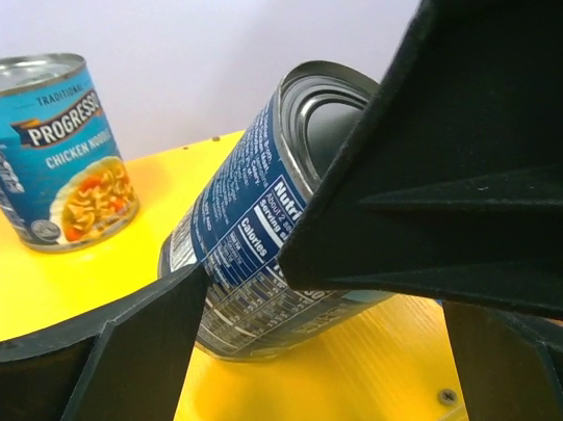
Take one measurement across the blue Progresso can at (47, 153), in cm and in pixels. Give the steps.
True span ≈ 13.5 cm
Edges: (10, 58), (84, 248)
Span in pixels = √((84 - 10)² + (248 - 58)²) = 204 px
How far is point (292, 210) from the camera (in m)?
0.112
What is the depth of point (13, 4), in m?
0.413
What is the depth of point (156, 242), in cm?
28.7
